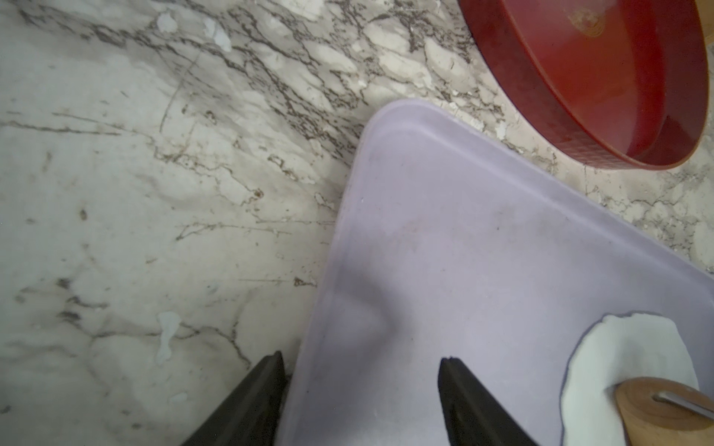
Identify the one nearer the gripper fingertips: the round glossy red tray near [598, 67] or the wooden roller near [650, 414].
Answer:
The wooden roller
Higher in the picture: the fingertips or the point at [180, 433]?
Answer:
The fingertips
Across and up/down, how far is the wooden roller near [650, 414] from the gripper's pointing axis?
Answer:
151 millimeters right; 52 millimeters down
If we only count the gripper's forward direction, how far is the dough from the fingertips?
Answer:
Approx. 57 millimeters
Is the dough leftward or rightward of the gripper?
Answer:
Right
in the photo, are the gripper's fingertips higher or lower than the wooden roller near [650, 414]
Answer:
Higher
